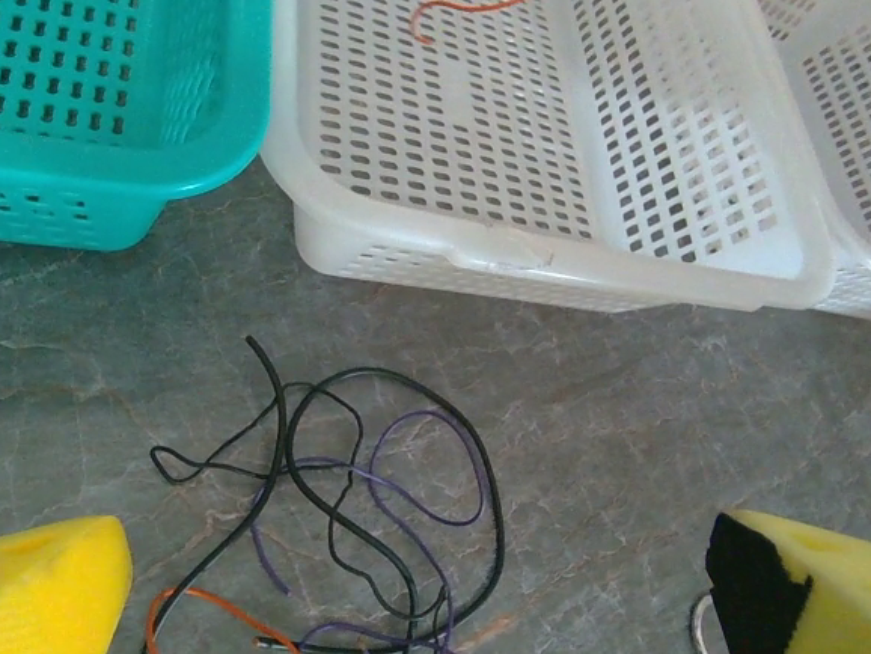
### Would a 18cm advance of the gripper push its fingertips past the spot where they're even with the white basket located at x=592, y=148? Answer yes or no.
no

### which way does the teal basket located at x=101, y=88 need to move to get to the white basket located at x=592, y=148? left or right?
right

